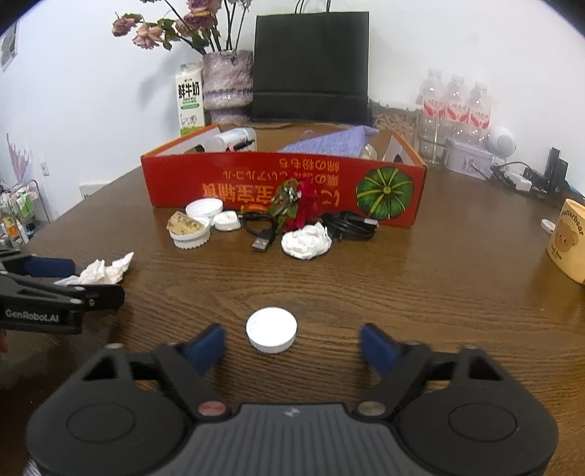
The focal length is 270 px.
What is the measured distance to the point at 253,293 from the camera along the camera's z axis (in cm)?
19.8

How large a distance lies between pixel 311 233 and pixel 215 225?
0.102 meters

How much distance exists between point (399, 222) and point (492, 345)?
16.3cm

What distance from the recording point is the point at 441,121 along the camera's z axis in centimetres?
47.2

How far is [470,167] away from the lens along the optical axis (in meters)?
0.467

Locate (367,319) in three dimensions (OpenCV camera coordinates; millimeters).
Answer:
(50, 37, 177)

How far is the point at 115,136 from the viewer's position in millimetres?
786

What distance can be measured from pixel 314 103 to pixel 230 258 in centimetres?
44.8

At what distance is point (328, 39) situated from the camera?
414 mm

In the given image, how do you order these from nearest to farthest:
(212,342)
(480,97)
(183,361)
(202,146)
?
(183,361) → (212,342) → (202,146) → (480,97)

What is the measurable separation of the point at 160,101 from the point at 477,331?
3.118 ft

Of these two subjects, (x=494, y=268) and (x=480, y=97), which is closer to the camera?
(x=494, y=268)

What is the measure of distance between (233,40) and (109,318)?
0.708 metres

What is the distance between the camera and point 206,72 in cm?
50.0

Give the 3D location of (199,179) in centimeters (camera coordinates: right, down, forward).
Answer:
(-10.6, -9.6, 28.4)

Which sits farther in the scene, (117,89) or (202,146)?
(117,89)

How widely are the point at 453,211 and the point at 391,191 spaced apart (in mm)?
142

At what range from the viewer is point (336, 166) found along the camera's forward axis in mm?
248

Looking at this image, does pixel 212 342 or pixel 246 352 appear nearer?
pixel 212 342

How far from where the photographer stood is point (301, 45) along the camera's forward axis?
43.7 centimetres

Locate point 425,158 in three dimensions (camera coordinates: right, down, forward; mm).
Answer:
(278, -221, 491)

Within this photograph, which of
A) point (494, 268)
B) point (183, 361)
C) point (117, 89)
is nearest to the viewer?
point (183, 361)

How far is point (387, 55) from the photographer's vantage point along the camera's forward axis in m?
0.479
